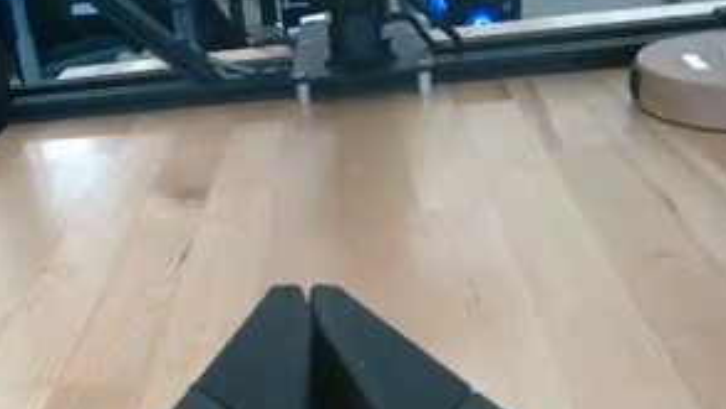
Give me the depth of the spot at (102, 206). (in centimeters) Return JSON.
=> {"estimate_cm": 56.8}
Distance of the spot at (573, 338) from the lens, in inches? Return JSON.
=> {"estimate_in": 16.0}
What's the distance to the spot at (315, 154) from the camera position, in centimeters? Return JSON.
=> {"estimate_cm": 63.2}
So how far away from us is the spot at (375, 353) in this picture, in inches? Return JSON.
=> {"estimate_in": 3.4}
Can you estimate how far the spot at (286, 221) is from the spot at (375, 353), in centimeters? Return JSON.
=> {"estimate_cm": 44.8}
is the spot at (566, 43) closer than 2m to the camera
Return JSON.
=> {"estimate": true}
